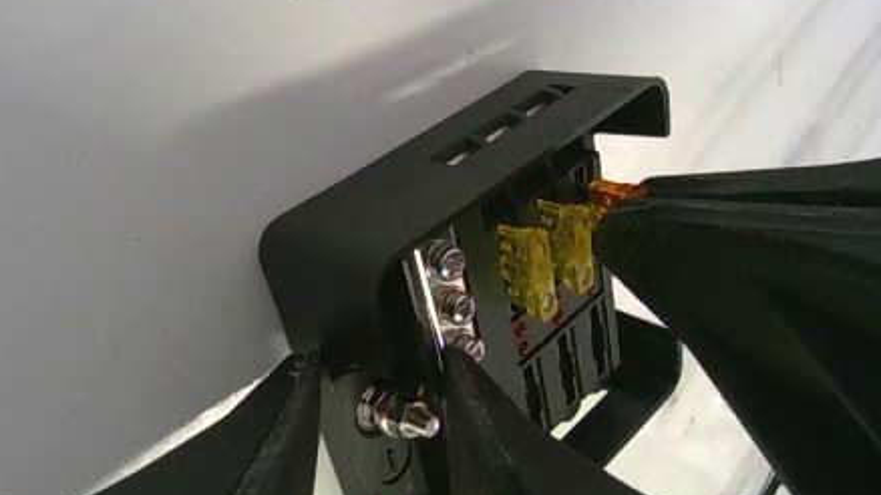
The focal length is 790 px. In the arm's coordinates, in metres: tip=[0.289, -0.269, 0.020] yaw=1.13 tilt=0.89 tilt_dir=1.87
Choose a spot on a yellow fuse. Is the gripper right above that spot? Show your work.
Yellow fuse: pixel (523, 244)
Going straight down, the gripper lands at: (349, 361)
Gap right in the image: about 0.029 m
Gap up in the image: about 0.020 m
Image right, in the arm's axes = (cos(yaw), sin(yaw)) = (cos(1.13), sin(1.13)) = (0.427, 0.904)
Image up, in the arm's axes = (-sin(yaw), cos(yaw)) = (-0.904, 0.427)
Move = gap right * image right + gap up * image up = 0.029 * (0.427, 0.904) + 0.020 * (-0.904, 0.427) = (-0.006, 0.035) m
New position = tip + move = (0.289, -0.269) + (-0.006, 0.035) = (0.283, -0.234) m
Distance to move = sqrt((-0.006)^2 + 0.035^2) = 0.036 m
Lined up (within 0.02 m)? 0.036 >= 0.02, so no
